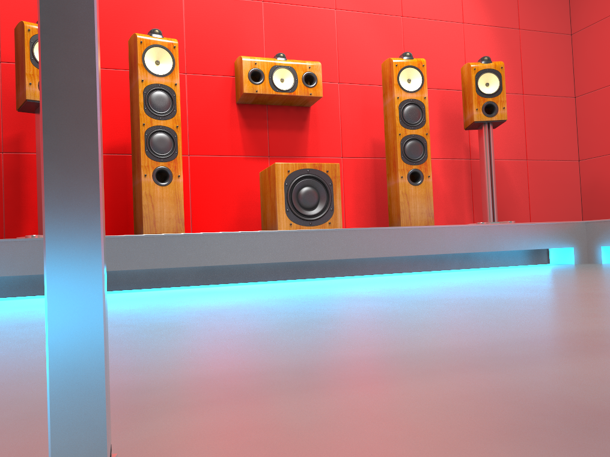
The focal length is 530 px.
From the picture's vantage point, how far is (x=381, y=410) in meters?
0.54

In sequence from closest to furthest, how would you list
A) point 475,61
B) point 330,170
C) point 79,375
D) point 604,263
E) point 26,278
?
point 79,375 → point 26,278 → point 330,170 → point 604,263 → point 475,61

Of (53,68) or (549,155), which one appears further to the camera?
(549,155)

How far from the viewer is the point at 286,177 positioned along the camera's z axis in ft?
9.06

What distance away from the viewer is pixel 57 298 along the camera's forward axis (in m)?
0.24

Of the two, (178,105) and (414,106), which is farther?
(414,106)

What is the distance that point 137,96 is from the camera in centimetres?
261

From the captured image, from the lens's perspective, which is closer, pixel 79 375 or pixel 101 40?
pixel 79 375

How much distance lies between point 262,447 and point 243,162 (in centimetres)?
296

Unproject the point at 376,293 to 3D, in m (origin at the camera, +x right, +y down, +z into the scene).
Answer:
(0.24, 0.22, 1.79)

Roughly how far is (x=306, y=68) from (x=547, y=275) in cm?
182

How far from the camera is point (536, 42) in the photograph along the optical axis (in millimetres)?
4094

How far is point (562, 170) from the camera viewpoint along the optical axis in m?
4.11

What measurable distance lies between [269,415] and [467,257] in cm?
276

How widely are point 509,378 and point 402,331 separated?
0.37m

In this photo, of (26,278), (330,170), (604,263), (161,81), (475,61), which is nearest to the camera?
(26,278)

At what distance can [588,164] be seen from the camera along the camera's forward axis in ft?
13.4

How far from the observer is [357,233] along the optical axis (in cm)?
268

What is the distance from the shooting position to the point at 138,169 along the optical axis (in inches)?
104

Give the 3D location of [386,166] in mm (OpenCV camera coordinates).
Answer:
(505, -389, 3316)

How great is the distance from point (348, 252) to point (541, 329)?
1715 mm

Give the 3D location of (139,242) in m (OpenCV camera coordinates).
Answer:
(-0.73, 0.06, 2.35)

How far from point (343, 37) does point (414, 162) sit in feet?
3.27
